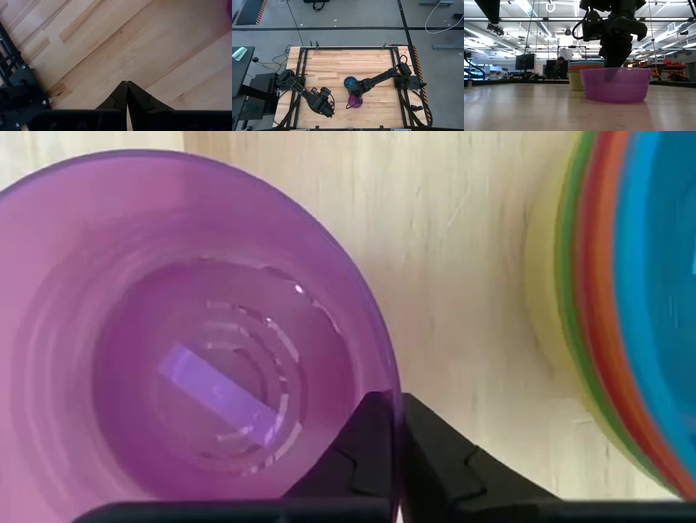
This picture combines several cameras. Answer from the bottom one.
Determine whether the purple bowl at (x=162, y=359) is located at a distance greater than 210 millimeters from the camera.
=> nope
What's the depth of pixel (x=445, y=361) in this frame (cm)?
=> 13.0
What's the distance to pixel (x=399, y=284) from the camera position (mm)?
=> 129
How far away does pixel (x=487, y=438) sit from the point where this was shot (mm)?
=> 131
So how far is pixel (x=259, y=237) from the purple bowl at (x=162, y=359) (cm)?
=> 4.6
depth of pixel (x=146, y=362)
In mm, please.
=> 128
